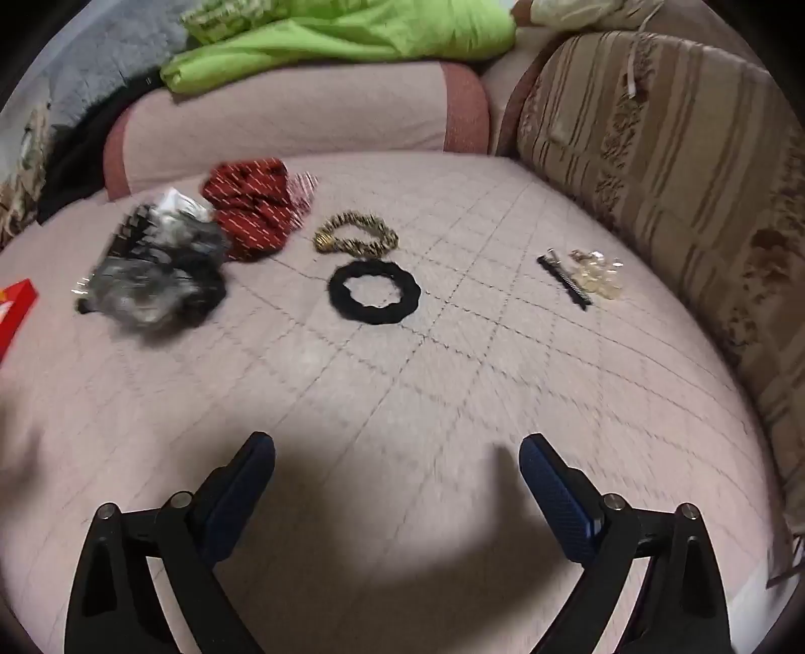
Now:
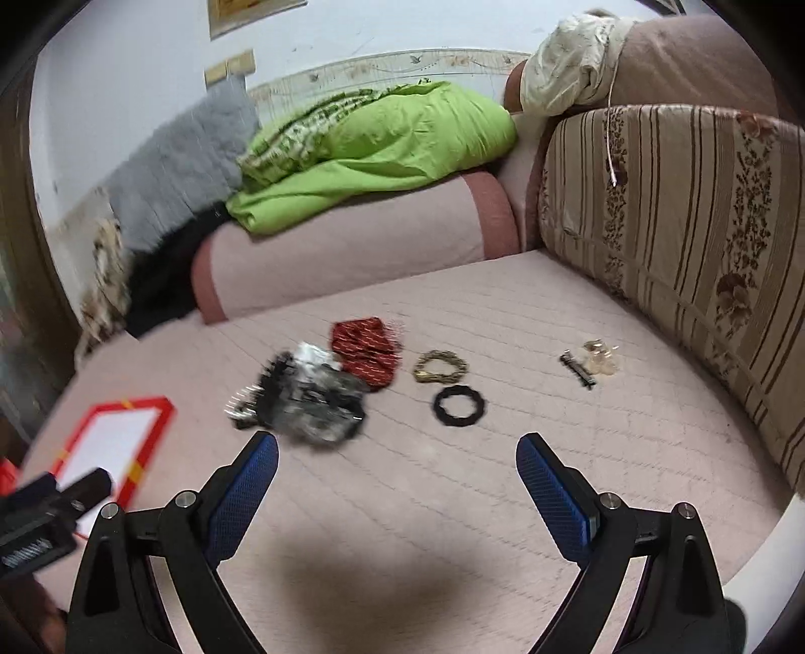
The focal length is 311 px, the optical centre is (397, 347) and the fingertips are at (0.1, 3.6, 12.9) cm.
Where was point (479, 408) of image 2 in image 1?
[408, 299]
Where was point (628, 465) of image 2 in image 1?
[650, 435]
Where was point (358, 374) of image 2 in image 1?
[230, 229]
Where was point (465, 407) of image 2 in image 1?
[383, 293]
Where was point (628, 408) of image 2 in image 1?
[640, 350]
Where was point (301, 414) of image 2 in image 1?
[122, 278]
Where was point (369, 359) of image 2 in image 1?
[251, 211]
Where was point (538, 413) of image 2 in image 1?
[507, 324]
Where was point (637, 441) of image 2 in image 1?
[660, 404]
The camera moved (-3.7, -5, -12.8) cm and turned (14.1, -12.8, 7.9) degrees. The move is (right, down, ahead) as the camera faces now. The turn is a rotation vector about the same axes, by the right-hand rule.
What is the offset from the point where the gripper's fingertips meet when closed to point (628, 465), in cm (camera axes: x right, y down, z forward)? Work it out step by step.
In image 1: (650, 435)
Lens distortion: significant, but it mostly cancels in the depth
With the camera's turn undone = (650, 435) rotated by (-14.1, 12.8, -7.9) degrees = (858, 507)
Shift in x = 858 - 628 = 230 px
Pixels from centre = 858 - 397 = 461 px
Depth = (focal length * move right - pixels from centre * move ahead) / shift = (311 * (-3.7) - 461 * (-12.8)) / 230 = (-1150.7 - (-5900.8)) / 230 = 4750.1 / 230 = 20.7 cm
Right of the camera: about 20.7 cm
Down from the camera: about 10.5 cm
From the fingertips = (right, down, depth) - fingertips = (20.7, 10.5, 20.7) - (0.1, 3.6, 12.9) = (20.6, 6.9, 7.8) cm
Between the fingers? no
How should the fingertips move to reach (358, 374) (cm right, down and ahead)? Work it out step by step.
In image 1: (230, 229)
Lens distortion: too large to triangulate
Estimated depth: about 35.4 cm
Right of the camera = (x - centre x) * depth / focal length = (358 - 397) * 35.4 / 311 = -4.4 cm
Down from the camera = (y - centre y) * depth / focal length = (374 - 347) * 35.4 / 311 = 3.1 cm
From the fingertips = (right, down, depth) - fingertips = (-4.4, 3.1, 35.4) - (0.1, 3.6, 12.9) = (-4.5, -0.5, 22.5) cm
Between the fingers? no
